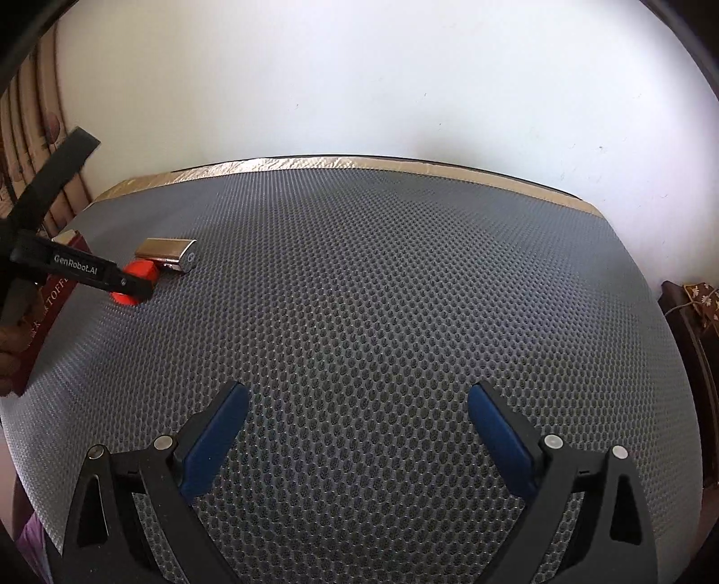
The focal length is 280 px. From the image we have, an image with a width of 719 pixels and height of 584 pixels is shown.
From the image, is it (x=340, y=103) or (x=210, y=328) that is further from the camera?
(x=340, y=103)

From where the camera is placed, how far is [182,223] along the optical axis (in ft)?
1.129

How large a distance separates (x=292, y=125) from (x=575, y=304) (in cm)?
54.6

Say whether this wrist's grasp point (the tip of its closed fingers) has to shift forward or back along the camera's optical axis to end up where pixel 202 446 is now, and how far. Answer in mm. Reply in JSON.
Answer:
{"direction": "back", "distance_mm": 60}

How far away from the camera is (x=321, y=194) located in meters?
0.394

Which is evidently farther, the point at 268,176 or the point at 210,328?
the point at 268,176

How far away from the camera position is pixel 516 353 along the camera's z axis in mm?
252

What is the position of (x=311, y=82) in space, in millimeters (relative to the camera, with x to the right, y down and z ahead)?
(-84, -370, 355)

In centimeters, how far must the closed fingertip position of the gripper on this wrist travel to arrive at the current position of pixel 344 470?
10.4

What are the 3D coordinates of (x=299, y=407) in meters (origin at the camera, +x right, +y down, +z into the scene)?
(-0.049, 0.086, 0.209)

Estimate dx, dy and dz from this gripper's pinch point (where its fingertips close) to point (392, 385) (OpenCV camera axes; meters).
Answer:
(0.025, 0.035, 0.097)

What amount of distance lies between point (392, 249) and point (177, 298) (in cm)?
26.1

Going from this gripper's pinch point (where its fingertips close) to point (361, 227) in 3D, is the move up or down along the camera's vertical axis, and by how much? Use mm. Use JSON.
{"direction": "up", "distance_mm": 132}

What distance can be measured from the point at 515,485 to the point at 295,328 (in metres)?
0.224

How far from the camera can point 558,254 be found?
0.364 meters

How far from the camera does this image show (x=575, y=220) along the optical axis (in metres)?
0.452

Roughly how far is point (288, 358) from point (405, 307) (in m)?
0.125

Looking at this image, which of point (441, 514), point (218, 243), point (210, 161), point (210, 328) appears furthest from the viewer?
point (210, 161)

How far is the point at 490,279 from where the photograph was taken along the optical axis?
312 millimetres

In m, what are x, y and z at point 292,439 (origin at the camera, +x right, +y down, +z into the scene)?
(-0.053, 0.107, 0.191)

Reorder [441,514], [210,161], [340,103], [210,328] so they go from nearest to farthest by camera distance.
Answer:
[441,514] → [210,328] → [340,103] → [210,161]

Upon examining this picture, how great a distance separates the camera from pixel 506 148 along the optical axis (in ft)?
1.394

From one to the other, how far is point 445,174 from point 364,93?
0.212 meters

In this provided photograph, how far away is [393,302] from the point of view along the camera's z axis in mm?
285

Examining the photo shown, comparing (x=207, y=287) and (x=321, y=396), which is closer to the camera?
(x=321, y=396)

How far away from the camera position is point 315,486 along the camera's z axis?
170 millimetres

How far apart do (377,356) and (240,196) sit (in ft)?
1.085
